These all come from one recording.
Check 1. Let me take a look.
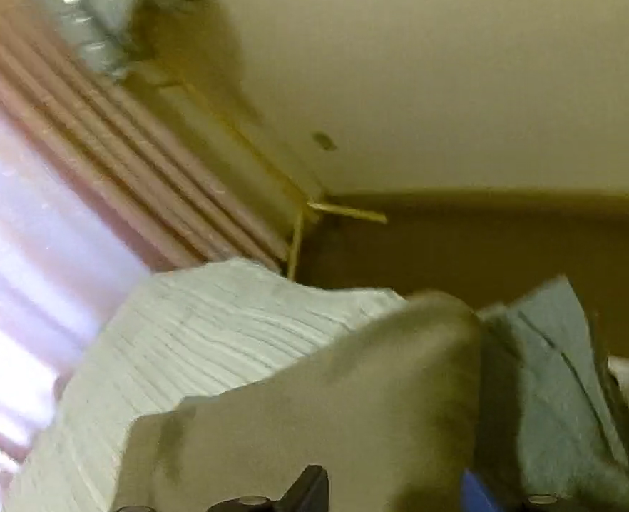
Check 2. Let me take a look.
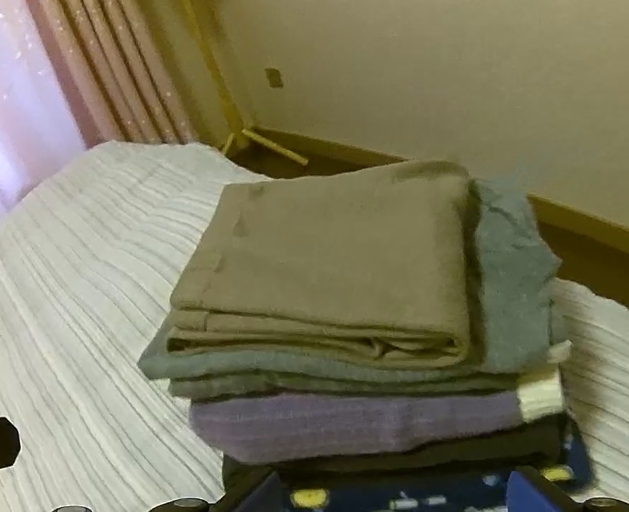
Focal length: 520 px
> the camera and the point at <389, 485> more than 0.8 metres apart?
no
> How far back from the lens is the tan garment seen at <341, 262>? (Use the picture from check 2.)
I'd say 0.37 metres.
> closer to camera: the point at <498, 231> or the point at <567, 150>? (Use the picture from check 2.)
Should be the point at <498, 231>.
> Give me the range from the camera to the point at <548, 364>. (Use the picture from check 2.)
It's roughly 0.33 metres from the lens.
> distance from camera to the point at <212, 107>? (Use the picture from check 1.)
Estimated at 1.63 metres.
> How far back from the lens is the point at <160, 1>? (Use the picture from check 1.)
Looks like 1.34 metres.
